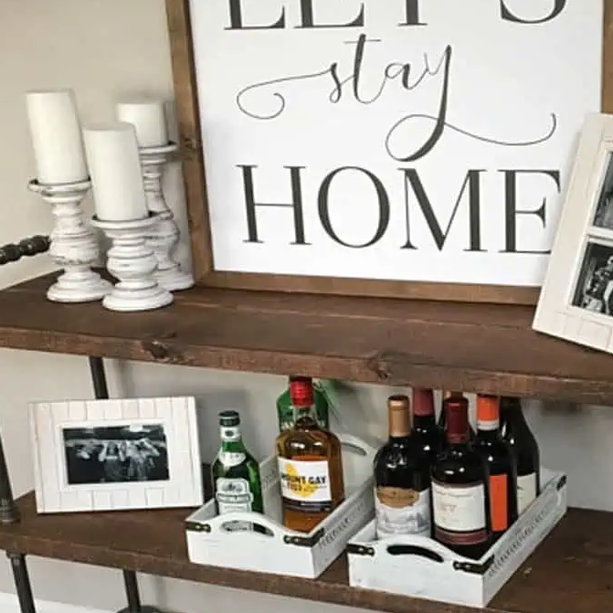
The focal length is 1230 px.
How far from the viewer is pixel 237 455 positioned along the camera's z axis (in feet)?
6.14

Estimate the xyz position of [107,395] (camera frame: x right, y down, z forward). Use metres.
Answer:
(-0.36, 0.16, 2.22)

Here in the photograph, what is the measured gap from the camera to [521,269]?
1751mm

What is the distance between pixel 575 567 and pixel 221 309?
62 cm

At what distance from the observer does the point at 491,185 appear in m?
1.75

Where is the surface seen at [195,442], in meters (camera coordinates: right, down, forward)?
(-0.18, 0.22, 2.01)

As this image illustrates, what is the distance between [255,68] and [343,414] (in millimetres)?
577

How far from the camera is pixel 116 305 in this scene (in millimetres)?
1838

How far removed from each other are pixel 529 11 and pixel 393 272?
0.43m

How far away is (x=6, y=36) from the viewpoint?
6.75ft

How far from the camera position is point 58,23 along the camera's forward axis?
6.60 feet

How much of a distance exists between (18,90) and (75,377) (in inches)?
21.0

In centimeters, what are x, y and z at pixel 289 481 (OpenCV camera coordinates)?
(-3, 26, 183)

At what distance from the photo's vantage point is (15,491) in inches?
94.3

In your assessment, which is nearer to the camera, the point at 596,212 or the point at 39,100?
the point at 596,212

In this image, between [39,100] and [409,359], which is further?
[39,100]

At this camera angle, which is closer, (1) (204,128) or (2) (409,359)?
(2) (409,359)

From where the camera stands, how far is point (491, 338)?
63.5 inches

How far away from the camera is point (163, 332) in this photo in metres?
1.74

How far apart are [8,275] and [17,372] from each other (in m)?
0.19

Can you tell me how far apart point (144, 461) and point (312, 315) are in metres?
0.44
